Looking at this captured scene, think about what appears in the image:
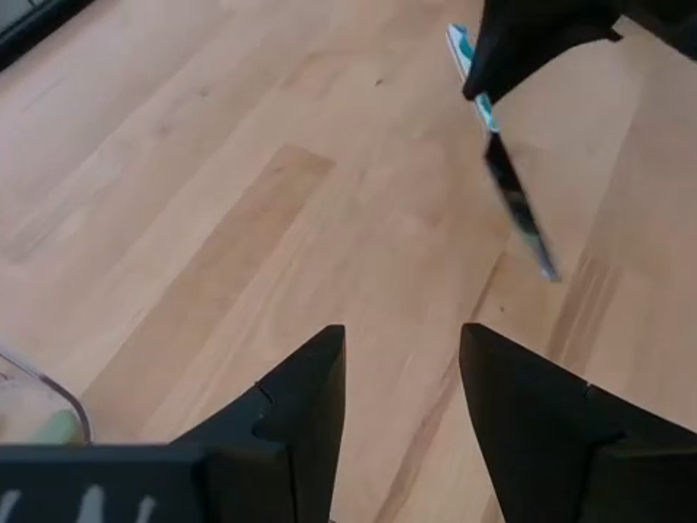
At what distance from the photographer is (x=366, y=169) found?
1.183 ft

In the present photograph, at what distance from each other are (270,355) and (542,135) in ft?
0.87

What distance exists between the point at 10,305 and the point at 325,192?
23.1 cm

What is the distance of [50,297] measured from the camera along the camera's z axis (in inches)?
12.80

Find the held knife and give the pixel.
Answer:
(506,173)

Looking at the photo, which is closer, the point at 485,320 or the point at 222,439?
the point at 222,439

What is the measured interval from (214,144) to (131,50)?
16.8 cm

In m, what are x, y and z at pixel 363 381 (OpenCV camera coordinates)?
(0.009, 0.071, 0.278)

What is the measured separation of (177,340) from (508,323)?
0.684 feet

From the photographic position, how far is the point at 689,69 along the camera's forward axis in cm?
39.3

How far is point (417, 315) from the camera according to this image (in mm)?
297

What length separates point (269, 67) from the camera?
0.43m

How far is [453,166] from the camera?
356 mm

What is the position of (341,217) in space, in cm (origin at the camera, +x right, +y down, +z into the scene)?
(-0.4, -3.2, 34.0)

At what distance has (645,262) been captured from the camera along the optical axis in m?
0.30

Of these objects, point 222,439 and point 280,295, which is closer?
point 222,439

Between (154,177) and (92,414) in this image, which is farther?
(154,177)

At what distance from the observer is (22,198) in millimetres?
374
